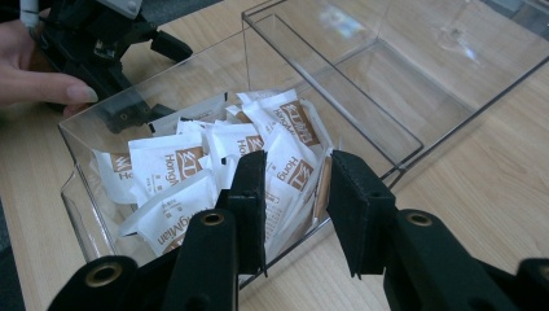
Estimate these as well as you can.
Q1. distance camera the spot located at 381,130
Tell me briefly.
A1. Approximately 15.7 centimetres.

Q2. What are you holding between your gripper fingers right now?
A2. Your gripper fingers are open and don't appear to be holding anything.

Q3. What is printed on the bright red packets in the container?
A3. The packets are white and brown, not red.

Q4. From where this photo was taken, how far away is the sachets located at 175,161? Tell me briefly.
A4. 19.6 centimetres from the camera.

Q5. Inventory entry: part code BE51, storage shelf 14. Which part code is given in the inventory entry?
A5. BE51

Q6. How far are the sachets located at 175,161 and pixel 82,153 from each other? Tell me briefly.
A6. They're about 5.5 centimetres apart.

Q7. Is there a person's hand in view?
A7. Yes, at the left edge.

